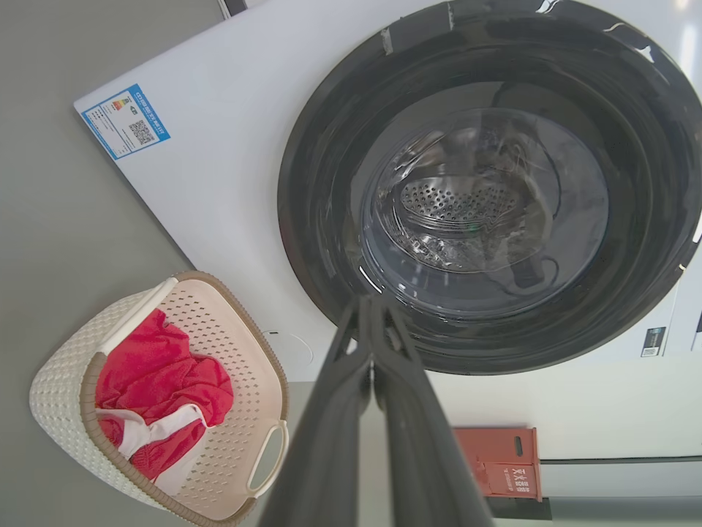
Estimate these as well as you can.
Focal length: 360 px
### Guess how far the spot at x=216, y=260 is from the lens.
About 0.578 m.

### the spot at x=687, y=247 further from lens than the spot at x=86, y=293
No

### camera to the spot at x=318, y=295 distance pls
Approximately 0.525 m.

